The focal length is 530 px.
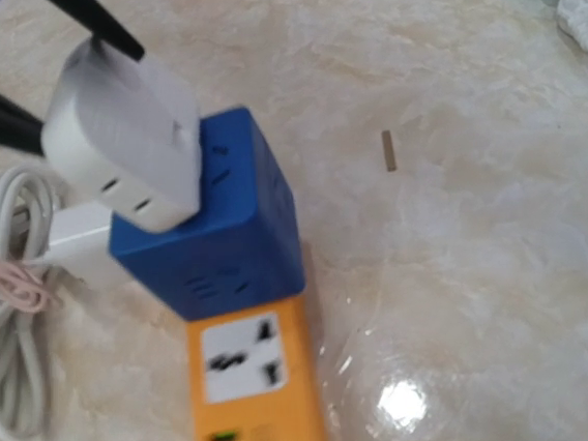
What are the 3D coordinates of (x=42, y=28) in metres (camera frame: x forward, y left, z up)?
(0.498, 0.261, 0.200)

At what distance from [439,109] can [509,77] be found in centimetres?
5.2

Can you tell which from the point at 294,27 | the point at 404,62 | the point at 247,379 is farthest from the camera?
the point at 294,27

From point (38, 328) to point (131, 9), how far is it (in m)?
0.319

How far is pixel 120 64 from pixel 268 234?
0.251ft

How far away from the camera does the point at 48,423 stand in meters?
0.248

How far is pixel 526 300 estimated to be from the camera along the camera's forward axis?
22.8cm

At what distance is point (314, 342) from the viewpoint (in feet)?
0.796

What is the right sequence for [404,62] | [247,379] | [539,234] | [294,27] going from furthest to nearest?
[294,27], [404,62], [539,234], [247,379]

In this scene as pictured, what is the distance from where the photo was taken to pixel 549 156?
26.7 centimetres

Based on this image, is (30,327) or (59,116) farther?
(30,327)

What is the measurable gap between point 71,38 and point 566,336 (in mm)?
475

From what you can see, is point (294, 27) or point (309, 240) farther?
point (294, 27)

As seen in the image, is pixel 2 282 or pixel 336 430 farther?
pixel 2 282

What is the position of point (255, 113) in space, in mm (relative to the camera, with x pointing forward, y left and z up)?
(340, 25, 70)

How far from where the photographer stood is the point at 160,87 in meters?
0.181

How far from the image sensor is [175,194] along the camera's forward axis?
0.535 feet

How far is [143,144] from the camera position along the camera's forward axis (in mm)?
158

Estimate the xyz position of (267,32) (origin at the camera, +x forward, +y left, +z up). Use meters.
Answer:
(0.389, 0.020, 0.143)

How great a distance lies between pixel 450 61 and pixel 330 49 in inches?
3.33

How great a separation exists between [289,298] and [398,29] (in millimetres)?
228

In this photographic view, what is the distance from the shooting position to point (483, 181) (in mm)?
269

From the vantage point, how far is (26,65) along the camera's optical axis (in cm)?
46.2
